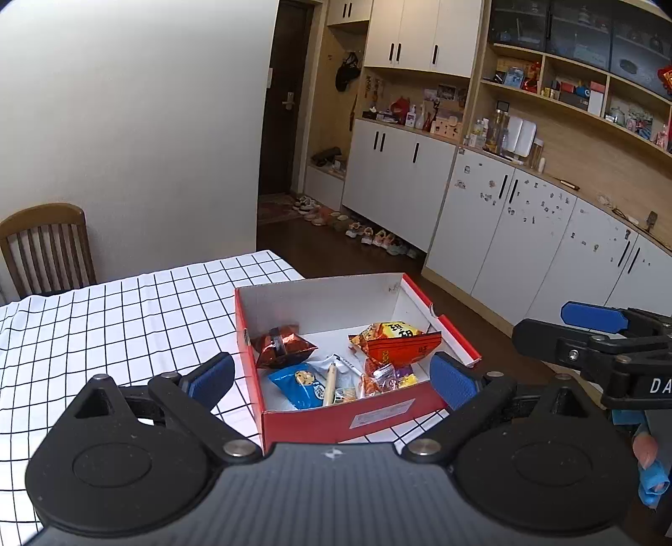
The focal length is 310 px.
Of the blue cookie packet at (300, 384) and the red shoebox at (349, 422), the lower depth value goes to the red shoebox.
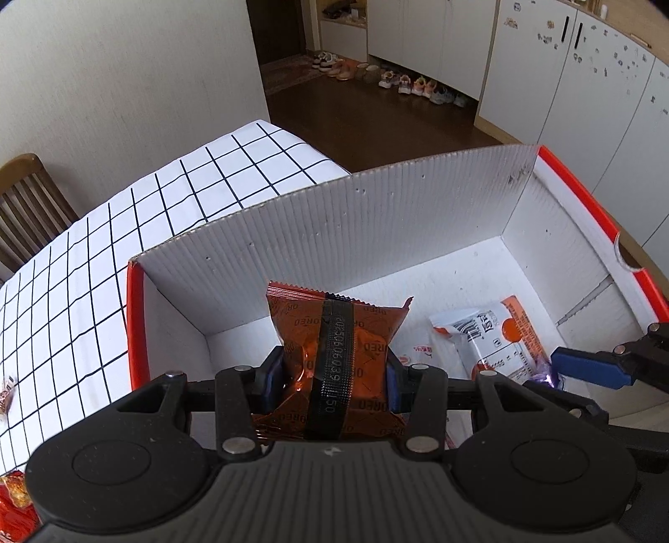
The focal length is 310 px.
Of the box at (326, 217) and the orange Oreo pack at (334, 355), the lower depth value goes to the orange Oreo pack.
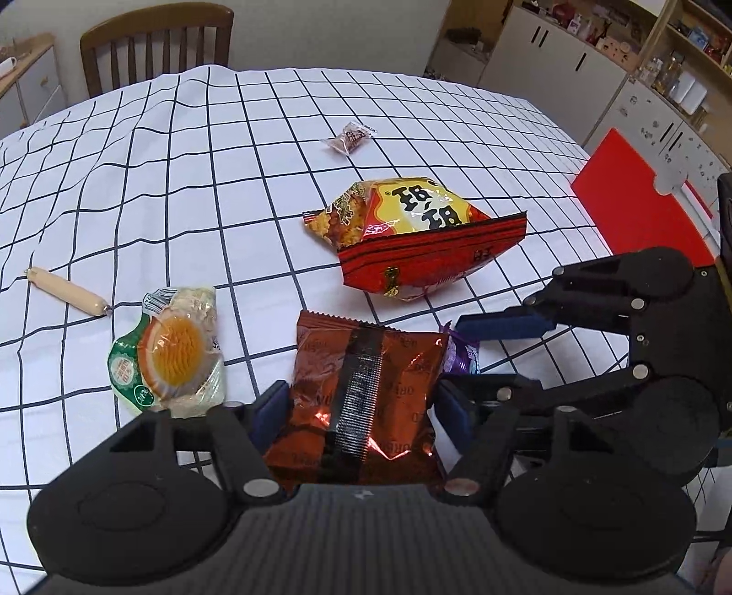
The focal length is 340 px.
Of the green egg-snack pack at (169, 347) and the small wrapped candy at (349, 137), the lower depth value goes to the green egg-snack pack.
